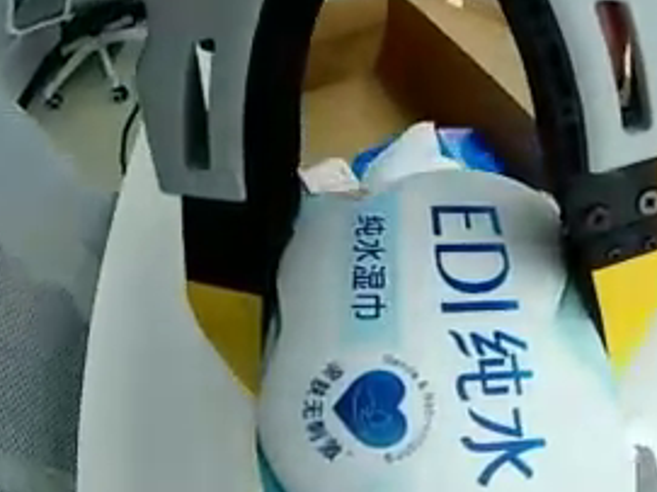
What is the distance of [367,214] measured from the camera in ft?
0.42

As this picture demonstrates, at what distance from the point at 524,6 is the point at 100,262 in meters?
0.38

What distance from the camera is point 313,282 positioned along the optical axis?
116mm

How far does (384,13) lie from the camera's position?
40.4 cm

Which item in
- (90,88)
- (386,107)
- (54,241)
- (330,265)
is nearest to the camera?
(330,265)

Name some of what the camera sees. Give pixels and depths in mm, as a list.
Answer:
- open brown cardboard box (452, 49): 335 mm

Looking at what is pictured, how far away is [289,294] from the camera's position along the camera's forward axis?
0.378 ft

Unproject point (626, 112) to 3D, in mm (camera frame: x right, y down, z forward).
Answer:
(56, -27, 85)

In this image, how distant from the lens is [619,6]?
0.238 feet

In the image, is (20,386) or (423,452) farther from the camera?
(20,386)

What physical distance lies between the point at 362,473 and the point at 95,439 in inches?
9.94

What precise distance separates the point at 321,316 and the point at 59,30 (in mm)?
2353

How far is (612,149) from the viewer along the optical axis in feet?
0.27

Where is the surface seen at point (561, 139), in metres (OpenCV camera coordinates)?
(0.043, -0.021, 0.088)

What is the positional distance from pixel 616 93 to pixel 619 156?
1.3cm

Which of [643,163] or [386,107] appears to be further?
[386,107]

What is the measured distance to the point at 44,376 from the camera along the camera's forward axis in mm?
300

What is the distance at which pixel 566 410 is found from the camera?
86 mm
